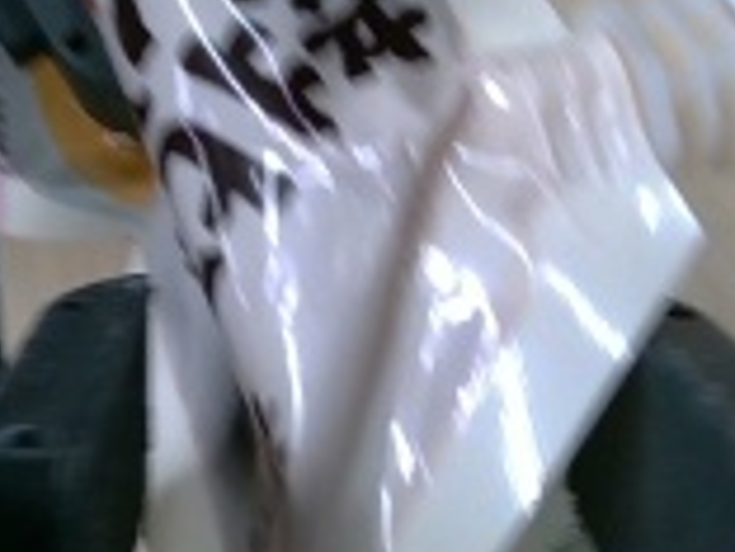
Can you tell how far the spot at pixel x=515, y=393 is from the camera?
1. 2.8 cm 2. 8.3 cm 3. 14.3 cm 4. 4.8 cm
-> 2.
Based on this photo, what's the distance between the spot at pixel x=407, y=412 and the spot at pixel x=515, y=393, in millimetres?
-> 9 mm
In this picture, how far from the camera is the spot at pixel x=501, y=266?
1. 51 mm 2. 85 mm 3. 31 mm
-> 2.
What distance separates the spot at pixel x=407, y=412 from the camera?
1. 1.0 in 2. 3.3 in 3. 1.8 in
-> 2.
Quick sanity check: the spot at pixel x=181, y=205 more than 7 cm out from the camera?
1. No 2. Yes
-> 2.
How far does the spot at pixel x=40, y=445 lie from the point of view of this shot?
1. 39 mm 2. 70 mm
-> 2.
